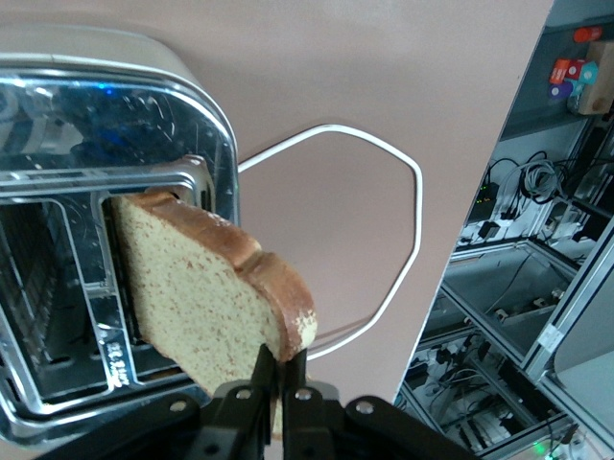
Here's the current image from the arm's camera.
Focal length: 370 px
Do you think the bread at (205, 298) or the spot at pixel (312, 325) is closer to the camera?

the spot at pixel (312, 325)

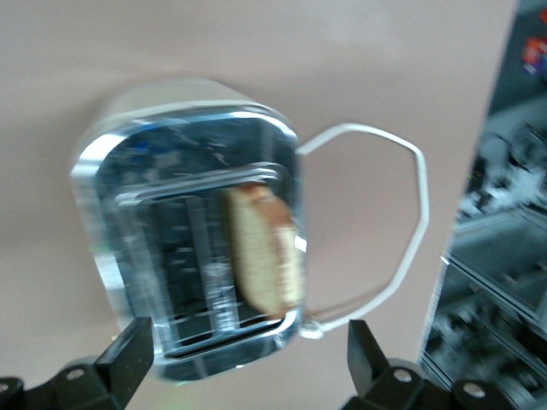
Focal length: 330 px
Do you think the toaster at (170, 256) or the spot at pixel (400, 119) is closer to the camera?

the toaster at (170, 256)

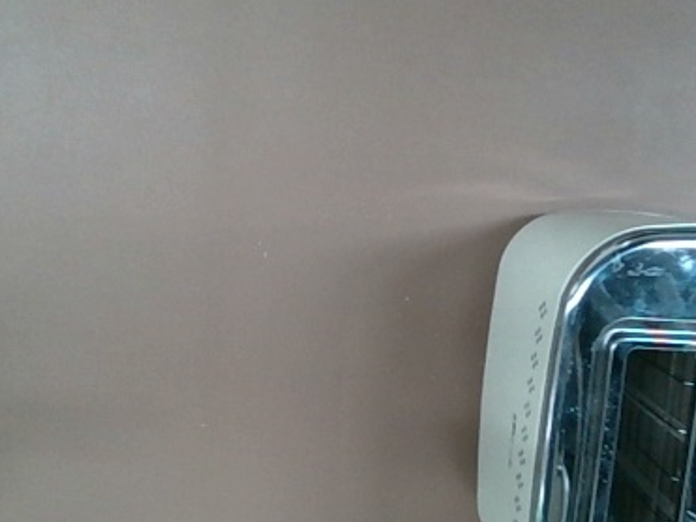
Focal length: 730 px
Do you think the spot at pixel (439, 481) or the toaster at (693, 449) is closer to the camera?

the toaster at (693, 449)

